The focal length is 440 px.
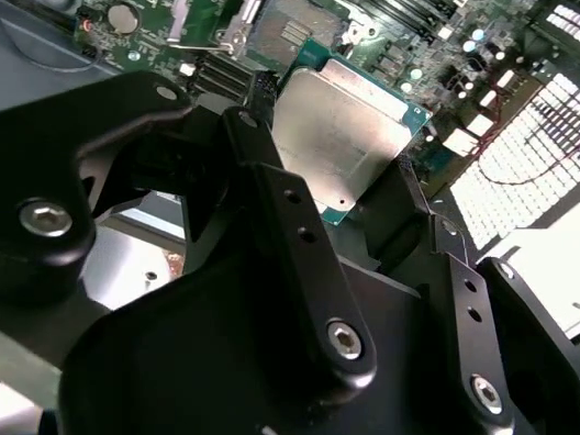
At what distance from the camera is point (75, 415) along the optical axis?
0.053 metres

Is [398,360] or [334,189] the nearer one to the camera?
[398,360]

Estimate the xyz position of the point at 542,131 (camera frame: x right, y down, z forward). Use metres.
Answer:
(0.165, -0.056, 0.280)

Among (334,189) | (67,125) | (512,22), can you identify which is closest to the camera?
(67,125)

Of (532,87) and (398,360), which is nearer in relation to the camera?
(398,360)

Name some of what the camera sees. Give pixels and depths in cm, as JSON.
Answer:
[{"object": "chip", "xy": [341, 135], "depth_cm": 14.2}]

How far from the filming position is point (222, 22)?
1.016 feet

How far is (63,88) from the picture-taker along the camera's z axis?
0.293m

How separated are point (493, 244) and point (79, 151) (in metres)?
0.250

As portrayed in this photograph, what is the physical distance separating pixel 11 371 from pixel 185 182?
0.189ft

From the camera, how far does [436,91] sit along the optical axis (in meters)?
0.339

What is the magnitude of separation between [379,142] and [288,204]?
66mm

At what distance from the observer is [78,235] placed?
0.213 ft

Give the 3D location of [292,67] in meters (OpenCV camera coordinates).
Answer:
(0.001, -0.047, 0.135)

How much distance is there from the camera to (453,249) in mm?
118

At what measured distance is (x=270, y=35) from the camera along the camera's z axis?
314 millimetres

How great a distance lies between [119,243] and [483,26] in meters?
0.376

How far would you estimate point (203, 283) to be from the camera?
7.4cm
